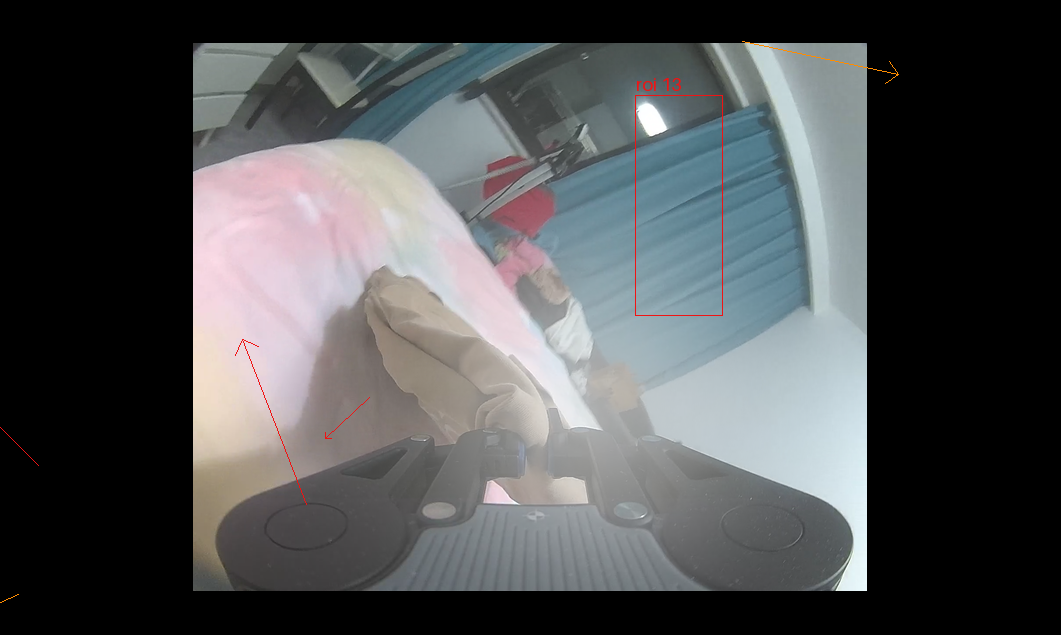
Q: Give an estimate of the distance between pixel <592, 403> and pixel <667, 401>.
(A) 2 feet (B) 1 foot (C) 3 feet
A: C
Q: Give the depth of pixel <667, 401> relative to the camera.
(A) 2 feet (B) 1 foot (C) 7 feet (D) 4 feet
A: C
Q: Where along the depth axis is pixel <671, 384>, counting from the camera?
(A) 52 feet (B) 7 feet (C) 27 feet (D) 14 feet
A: B
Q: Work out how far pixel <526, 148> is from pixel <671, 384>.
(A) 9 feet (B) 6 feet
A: B
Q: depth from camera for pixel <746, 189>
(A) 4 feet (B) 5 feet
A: B
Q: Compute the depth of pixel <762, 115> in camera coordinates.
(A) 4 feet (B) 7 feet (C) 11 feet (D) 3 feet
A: A
